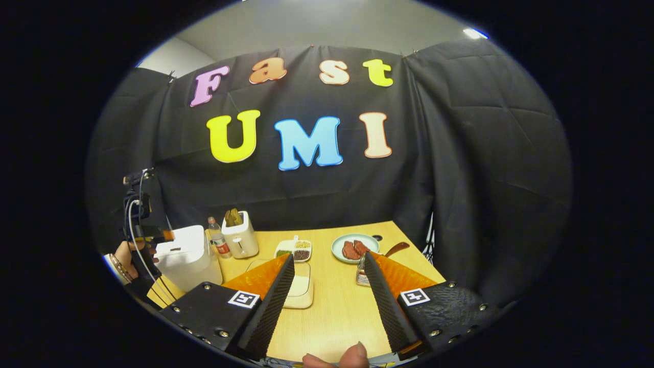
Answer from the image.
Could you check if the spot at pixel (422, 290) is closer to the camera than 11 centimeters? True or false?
True
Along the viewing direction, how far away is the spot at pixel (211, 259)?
Looks like 39.7 centimeters.
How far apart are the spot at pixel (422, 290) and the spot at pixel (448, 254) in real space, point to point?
About 93.7 centimeters, straight-line.
